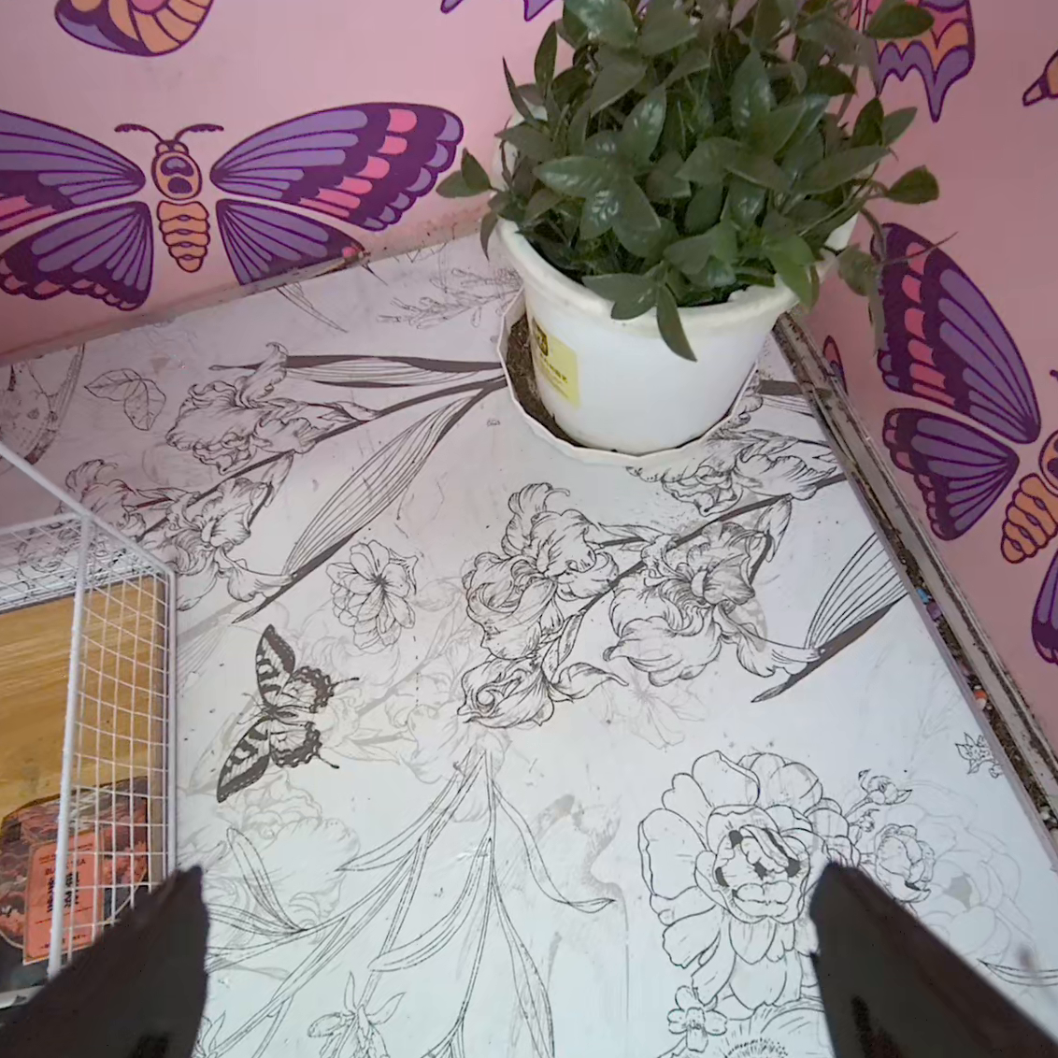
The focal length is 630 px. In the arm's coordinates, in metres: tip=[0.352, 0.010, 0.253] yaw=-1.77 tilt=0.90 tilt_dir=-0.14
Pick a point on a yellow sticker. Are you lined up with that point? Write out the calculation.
Yellow sticker: pixel (553, 360)
Going straight down, the gripper lands at: (549, 880)
Offset right in the image ≈ 0.009 m
Offset up in the image ≈ 0.238 m
Image right, in the arm's axes = (cos(yaw), sin(yaw)) = (cos(-1.77), sin(-1.77)) = (-0.198, -0.980)
Image up, in the arm's axes = (-sin(yaw), cos(yaw)) = (0.980, -0.198)
Move = offset right × image right + offset up × image up = 0.009 × (-0.198, -0.980) + 0.238 × (0.980, -0.198) = (0.231, -0.056) m
Goal = tip + move = (0.352, 0.010) + (0.231, -0.056) = (0.583, -0.046) m
Length of the move = √(0.231² + (-0.056)²) = 0.238 m
Lined up (within 0.02 m)? 0.238 ≥ 0.02, so no
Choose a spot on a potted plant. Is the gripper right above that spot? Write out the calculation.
Potted plant: pixel (690, 161)
Going straight down, the gripper lands at: (549, 880)
Offset right in the image ≈ 0.057 m
Offset up in the image ≈ 0.212 m
Image right, in the arm's axes = (cos(yaw), sin(yaw)) = (cos(-1.77), sin(-1.77)) = (-0.198, -0.980)
Image up, in the arm's axes = (-sin(yaw), cos(yaw)) = (0.980, -0.198)
Move = offset right × image right + offset up × image up = 0.057 × (-0.198, -0.980) + 0.212 × (0.980, -0.198) = (0.196, -0.098) m
Goal = tip + move = (0.352, 0.010) + (0.196, -0.098) = (0.548, -0.088) m
Length of the move = √(0.196² + (-0.098)²) = 0.219 m
Lined up (within 0.02 m)? 0.219 ≥ 0.02, so no
